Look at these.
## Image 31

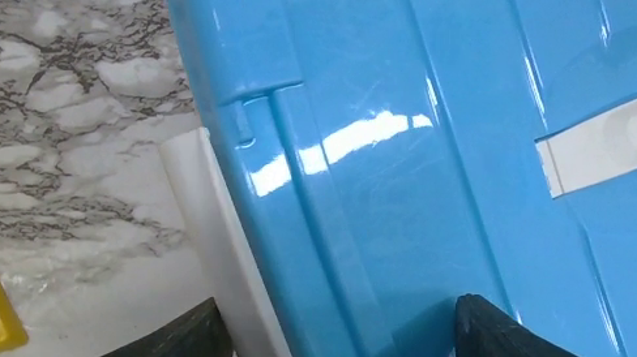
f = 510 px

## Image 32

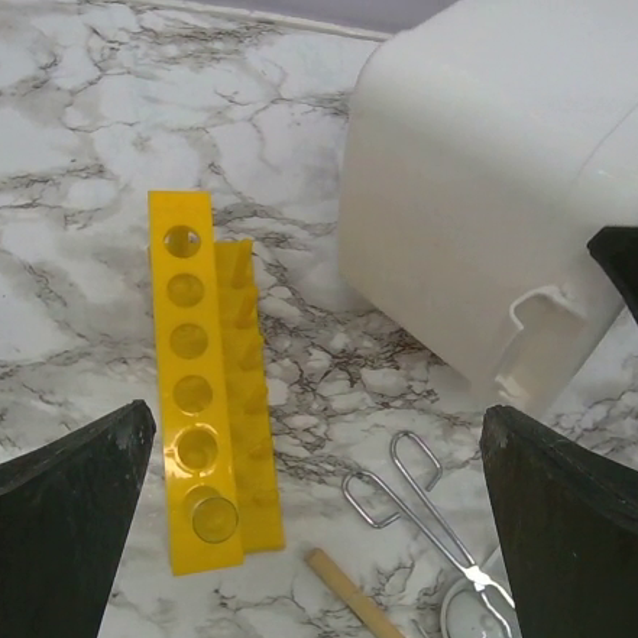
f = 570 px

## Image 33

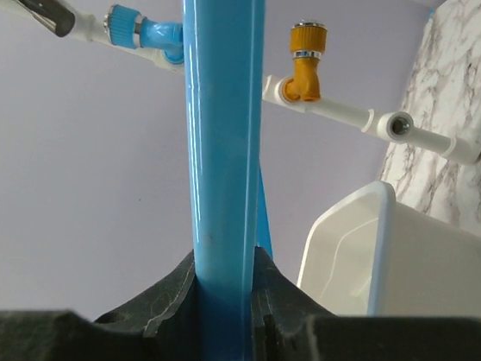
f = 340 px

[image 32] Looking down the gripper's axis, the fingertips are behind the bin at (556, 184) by 13.6 centimetres.
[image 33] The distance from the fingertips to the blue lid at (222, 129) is 7.6 centimetres.
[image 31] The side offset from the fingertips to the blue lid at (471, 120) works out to 3.7 centimetres to the right.
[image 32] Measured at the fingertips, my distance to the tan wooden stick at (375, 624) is 30.2 centimetres.
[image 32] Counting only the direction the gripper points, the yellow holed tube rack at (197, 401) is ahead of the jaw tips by 10.6 centimetres.
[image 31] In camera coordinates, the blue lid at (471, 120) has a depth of 15.6 centimetres.
